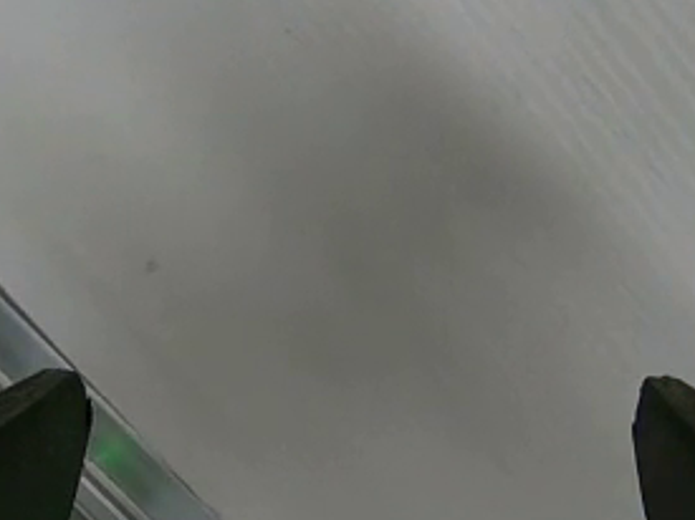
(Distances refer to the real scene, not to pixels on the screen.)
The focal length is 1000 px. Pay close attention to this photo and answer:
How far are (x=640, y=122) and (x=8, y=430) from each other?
0.598 ft

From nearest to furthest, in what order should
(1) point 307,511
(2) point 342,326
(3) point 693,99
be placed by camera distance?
(3) point 693,99
(2) point 342,326
(1) point 307,511

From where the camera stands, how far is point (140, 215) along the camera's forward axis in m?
0.297

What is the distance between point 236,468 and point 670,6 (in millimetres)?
188

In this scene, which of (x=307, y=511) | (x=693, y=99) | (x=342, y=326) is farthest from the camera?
(x=307, y=511)

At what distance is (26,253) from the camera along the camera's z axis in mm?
312

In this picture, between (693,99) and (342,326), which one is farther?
(342,326)

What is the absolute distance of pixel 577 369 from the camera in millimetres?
276

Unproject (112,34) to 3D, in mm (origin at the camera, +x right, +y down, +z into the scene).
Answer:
(-65, -63, 281)

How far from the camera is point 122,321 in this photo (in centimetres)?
31.0

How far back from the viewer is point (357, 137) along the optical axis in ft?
0.891

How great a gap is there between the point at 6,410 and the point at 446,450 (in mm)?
189

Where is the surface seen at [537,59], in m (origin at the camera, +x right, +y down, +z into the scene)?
(0.048, -0.051, 0.253)

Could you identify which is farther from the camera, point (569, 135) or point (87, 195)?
point (87, 195)

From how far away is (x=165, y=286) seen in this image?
0.992 ft

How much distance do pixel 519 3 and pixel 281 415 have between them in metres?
0.141

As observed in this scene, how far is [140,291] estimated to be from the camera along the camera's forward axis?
305mm

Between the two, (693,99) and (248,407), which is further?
(248,407)

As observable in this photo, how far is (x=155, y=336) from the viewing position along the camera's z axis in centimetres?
30.9

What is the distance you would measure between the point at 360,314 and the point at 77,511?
0.451 feet

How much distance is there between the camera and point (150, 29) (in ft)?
0.912

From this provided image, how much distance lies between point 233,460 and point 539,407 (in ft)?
0.326

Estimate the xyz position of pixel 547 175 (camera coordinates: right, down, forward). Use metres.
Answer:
(0.053, -0.022, 0.261)
